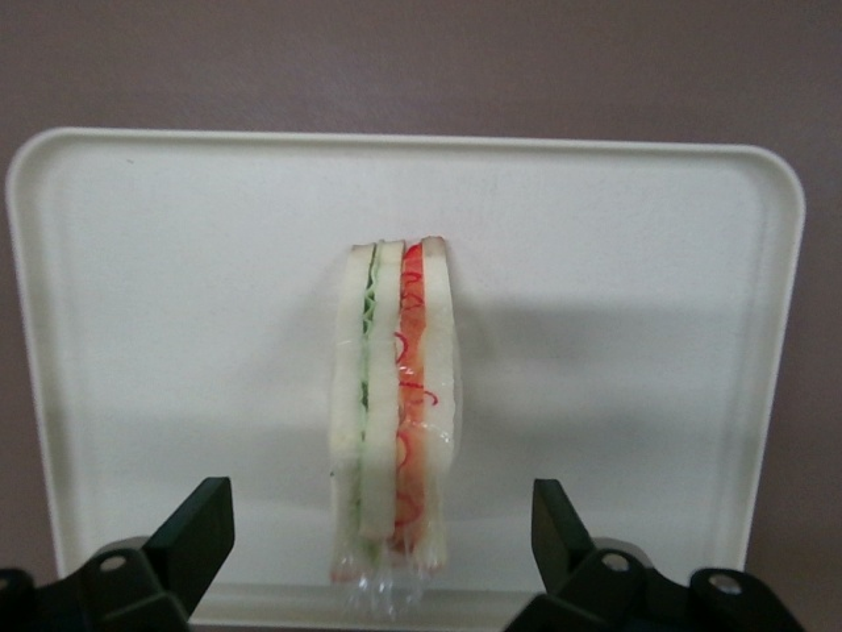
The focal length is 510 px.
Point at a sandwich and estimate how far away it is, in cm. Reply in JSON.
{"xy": [395, 394], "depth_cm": 19.6}
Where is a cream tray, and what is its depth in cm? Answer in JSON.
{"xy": [158, 263], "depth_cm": 25.8}
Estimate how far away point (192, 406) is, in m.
0.273
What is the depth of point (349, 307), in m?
0.225
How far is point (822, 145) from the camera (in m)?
0.244
